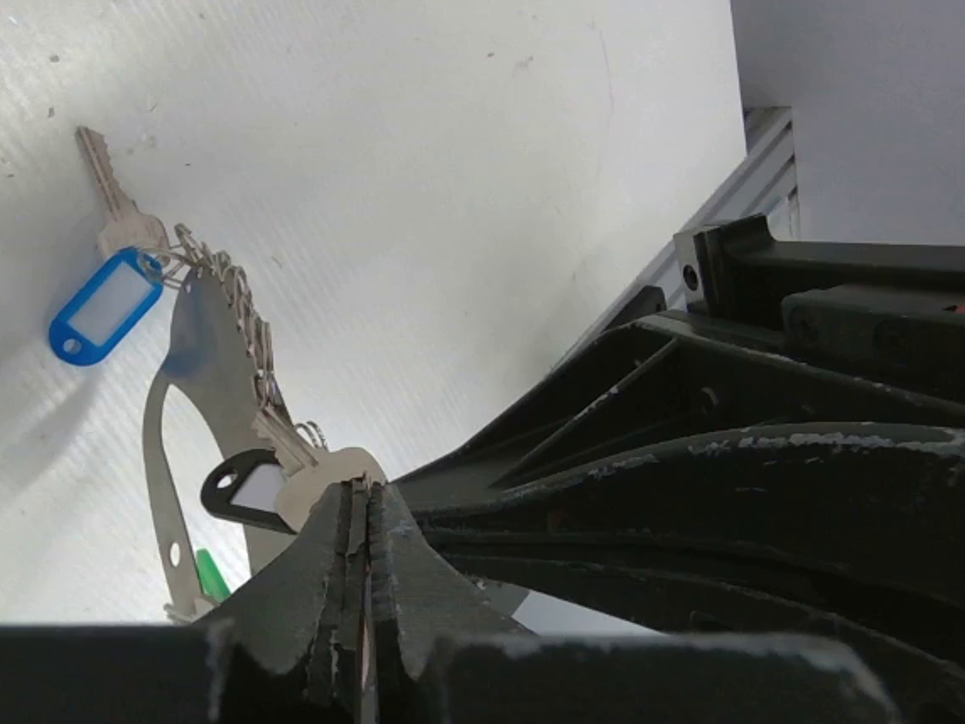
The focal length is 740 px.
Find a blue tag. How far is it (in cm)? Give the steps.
Position in the image: (120, 294)
Edge pixels: (60, 358), (152, 258)
Apparent size = √((152 - 60)² + (358 - 258)²) = 136 px
Physical size ≈ 5.0 cm
Distance = focal length · physical size / apparent size = 740 · 5.0 / 136 = 27.2 cm
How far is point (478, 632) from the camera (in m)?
0.077
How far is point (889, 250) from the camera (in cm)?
12.2
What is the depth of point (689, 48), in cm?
46.2
